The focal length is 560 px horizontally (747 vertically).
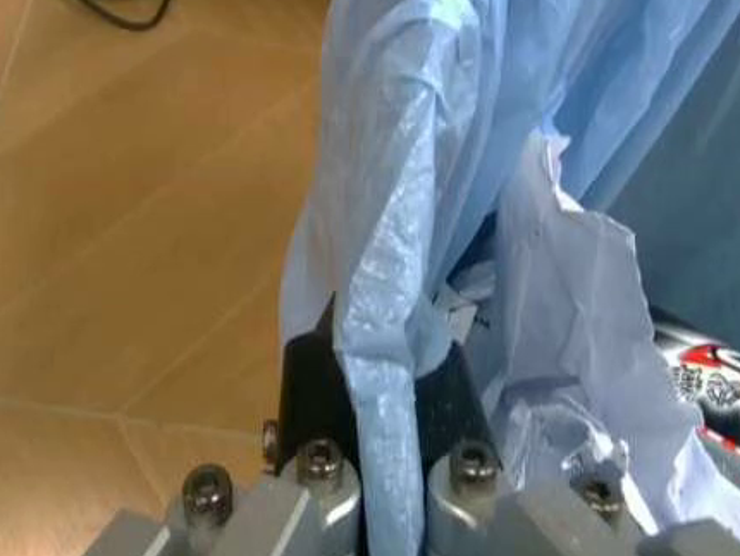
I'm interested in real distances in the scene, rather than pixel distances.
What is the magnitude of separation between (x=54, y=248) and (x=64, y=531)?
0.23 metres

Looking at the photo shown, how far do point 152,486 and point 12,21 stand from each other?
47.9cm

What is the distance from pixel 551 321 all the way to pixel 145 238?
1.780ft

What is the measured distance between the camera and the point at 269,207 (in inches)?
25.46

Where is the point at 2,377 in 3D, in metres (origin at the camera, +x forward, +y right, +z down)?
(0.507, -0.355, 0.072)

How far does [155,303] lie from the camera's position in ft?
1.88

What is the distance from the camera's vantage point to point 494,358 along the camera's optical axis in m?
0.16

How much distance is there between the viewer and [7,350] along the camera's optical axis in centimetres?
51.9

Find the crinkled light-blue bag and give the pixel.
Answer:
(377, 302)

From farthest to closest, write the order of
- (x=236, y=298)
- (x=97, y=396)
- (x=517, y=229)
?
(x=236, y=298) → (x=97, y=396) → (x=517, y=229)

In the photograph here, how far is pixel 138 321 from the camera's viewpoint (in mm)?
561

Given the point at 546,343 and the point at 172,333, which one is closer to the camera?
the point at 546,343

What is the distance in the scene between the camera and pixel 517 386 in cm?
15.0

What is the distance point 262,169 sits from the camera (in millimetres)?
664

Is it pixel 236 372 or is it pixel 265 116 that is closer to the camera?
pixel 236 372

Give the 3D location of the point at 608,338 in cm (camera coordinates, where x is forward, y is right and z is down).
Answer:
(13.3, 5.4, 1.1)

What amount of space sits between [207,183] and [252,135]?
0.08 metres

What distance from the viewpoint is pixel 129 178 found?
62.0 centimetres
